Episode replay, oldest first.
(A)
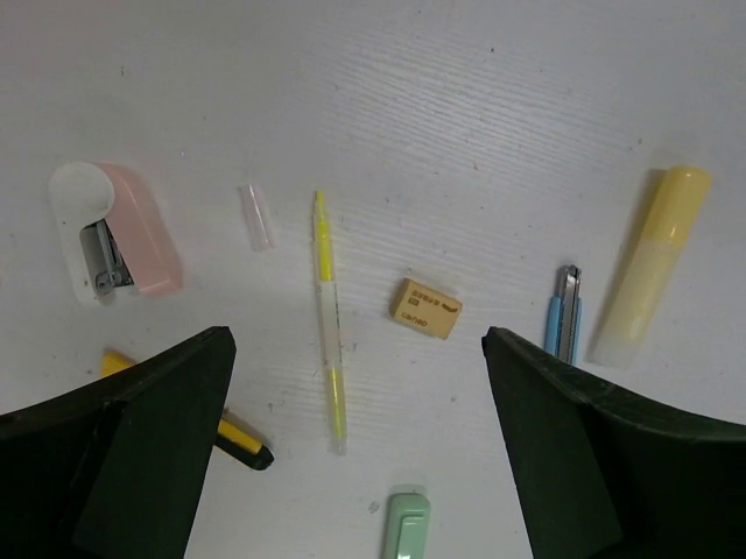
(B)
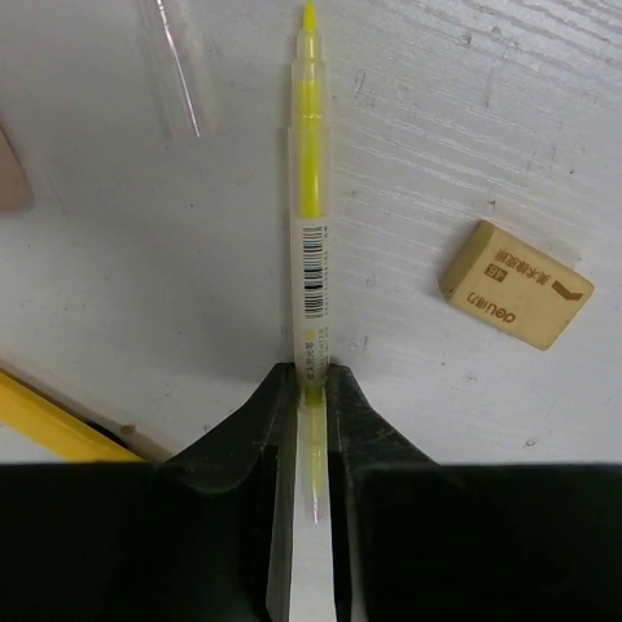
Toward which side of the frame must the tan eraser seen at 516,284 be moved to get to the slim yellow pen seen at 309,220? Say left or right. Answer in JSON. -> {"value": "left"}
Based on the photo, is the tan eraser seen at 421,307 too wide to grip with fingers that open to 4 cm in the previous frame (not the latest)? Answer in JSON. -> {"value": false}
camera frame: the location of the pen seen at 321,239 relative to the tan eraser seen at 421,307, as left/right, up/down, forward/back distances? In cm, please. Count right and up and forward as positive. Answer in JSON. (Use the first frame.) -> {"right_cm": -5.1, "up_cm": 3.5, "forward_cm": -0.6}
